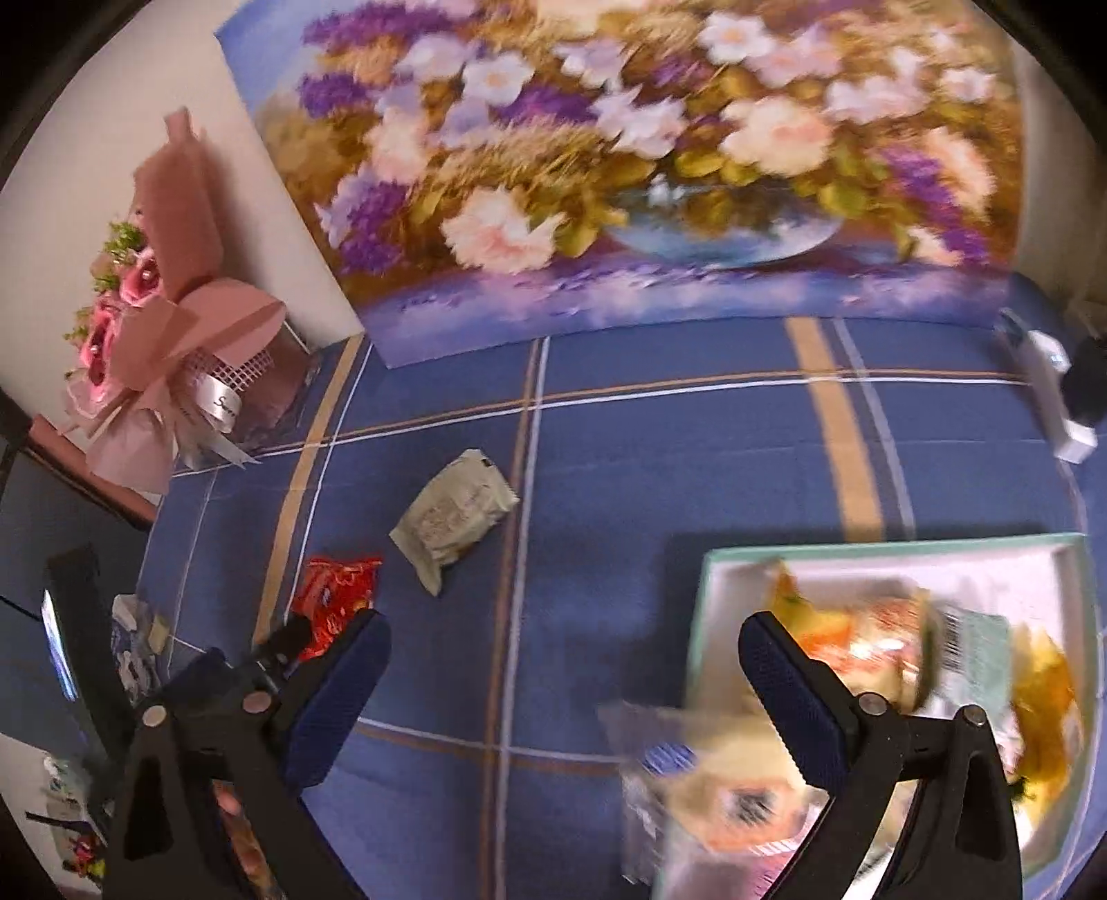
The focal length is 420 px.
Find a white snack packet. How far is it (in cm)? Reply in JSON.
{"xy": [467, 498], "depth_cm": 26.0}
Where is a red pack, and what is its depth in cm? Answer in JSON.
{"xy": [336, 592], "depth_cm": 23.0}
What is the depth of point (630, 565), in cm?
23.3
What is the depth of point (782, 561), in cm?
18.6
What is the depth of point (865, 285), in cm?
23.7
